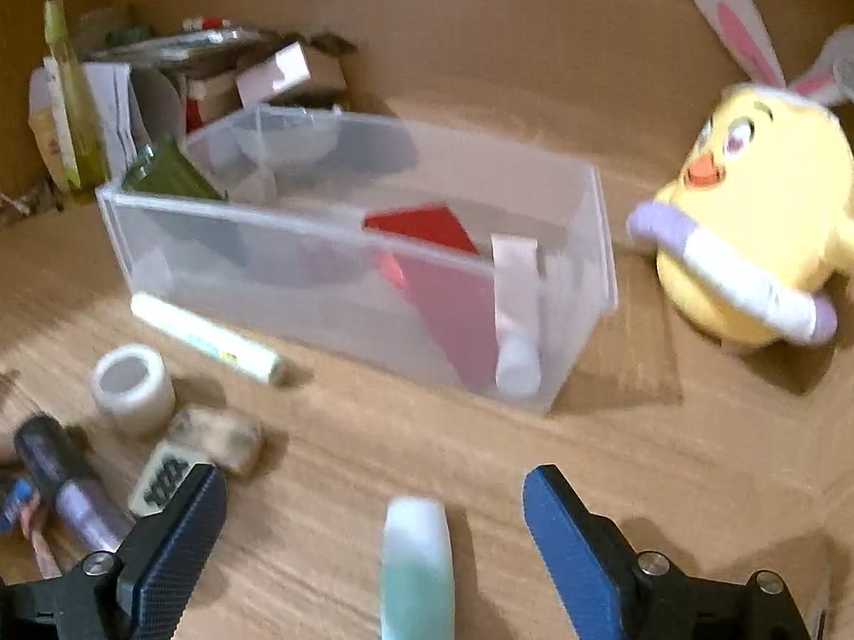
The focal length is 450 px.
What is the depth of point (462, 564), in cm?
15.2
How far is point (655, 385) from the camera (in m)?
0.215
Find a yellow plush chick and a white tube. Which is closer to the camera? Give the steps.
Yellow plush chick: pixel (737, 183), depth ~ 17.3 cm
White tube: pixel (516, 255), depth ~ 28.3 cm
Compare the depths: 17.3 < 28.3
Answer: yellow plush chick
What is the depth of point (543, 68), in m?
0.290
